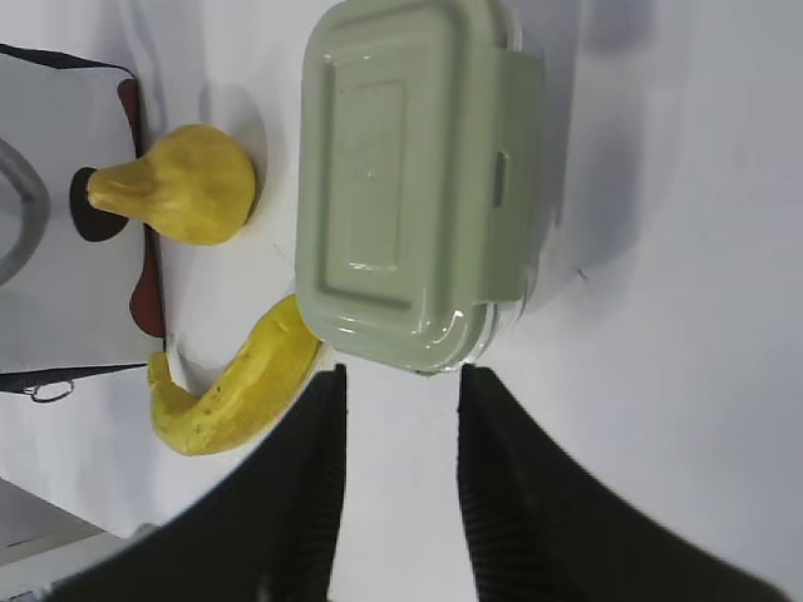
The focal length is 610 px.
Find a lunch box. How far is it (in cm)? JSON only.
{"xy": [414, 176], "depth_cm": 21.9}
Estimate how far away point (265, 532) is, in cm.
6.8
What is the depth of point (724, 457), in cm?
21.2
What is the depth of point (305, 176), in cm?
26.1
